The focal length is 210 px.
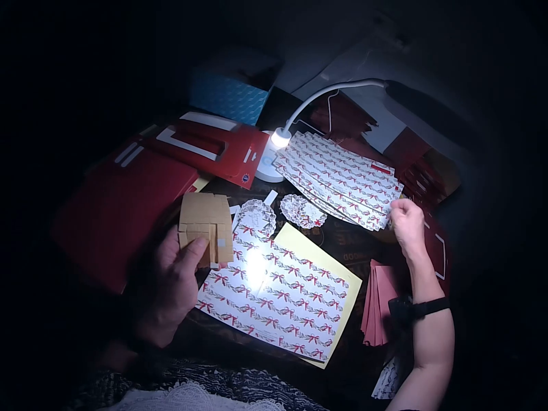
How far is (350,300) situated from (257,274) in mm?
206

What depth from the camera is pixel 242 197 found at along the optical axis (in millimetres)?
414

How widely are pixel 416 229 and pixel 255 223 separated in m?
0.300

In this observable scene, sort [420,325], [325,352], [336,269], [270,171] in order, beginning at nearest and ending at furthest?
[420,325]
[325,352]
[336,269]
[270,171]

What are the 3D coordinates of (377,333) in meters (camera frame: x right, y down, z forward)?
(0.209, 0.255, 0.326)

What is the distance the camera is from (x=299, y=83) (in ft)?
2.319

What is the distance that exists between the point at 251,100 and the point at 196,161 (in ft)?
0.736

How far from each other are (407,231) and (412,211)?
4.1 centimetres

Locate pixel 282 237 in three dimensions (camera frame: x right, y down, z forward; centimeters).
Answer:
(1.7, 6.1, 40.0)

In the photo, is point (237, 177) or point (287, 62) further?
point (287, 62)

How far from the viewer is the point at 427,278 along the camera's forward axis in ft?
0.849

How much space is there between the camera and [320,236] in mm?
441

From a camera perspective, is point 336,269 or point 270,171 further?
point 270,171

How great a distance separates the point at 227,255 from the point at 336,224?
0.983 feet

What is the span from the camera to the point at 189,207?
0.279 meters

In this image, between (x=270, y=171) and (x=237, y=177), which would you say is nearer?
(x=237, y=177)

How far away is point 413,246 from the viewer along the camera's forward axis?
11.75 inches

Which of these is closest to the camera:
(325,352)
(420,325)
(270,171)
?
(420,325)

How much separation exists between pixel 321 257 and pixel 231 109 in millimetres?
424

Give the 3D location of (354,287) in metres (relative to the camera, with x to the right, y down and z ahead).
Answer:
(0.172, 0.172, 0.400)

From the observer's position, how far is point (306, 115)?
2.194ft

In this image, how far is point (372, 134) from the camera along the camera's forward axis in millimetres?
740

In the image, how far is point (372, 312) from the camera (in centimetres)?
36.4
